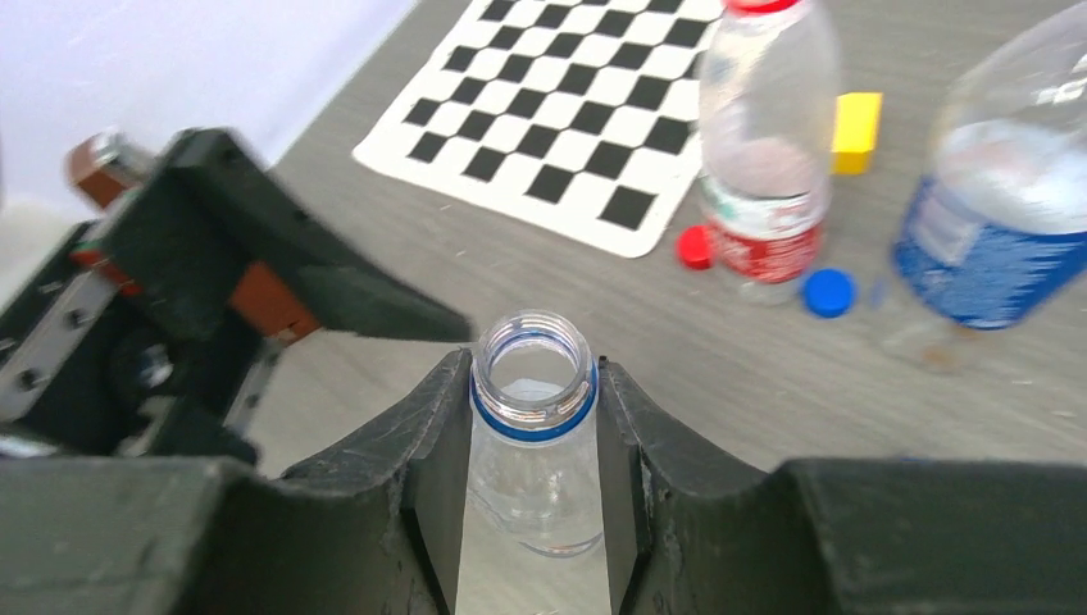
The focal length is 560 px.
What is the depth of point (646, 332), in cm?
38.2
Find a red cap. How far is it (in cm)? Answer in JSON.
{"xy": [692, 244], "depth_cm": 38.5}
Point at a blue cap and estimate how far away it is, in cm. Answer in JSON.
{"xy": [828, 285], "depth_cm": 34.1}
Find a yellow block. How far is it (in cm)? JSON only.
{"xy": [858, 103], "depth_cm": 37.6}
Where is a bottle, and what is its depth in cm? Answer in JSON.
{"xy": [768, 73], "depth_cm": 20.7}
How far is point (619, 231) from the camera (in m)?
0.423
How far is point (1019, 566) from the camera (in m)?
0.030
